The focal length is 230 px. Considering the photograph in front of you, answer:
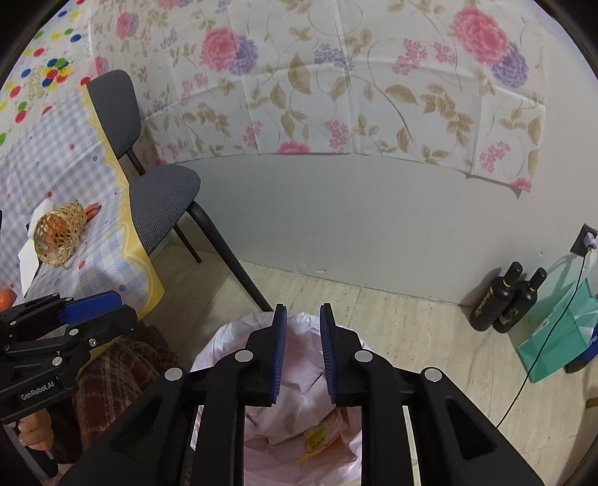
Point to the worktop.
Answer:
[56, 157]

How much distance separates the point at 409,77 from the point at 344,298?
0.60 meters

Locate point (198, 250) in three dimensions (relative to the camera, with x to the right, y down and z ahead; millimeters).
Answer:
(-450, -21, 938)

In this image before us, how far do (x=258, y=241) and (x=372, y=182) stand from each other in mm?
416

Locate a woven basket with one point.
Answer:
[58, 234]

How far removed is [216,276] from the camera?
82.1 centimetres

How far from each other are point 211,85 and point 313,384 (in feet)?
2.22

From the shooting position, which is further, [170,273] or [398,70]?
[170,273]

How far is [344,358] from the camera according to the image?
0.265 feet

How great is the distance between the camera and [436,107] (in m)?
0.28

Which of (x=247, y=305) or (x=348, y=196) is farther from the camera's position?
(x=247, y=305)

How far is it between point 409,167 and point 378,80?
17.7 cm

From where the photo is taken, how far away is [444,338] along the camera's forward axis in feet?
1.72

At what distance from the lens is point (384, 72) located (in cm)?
27.8

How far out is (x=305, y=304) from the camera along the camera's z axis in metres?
0.69

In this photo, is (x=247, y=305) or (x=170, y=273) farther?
(x=170, y=273)

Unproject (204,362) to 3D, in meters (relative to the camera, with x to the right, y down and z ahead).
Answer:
(-0.146, 0.162, 0.299)

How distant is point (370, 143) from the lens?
0.39 metres

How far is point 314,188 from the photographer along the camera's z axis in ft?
1.69
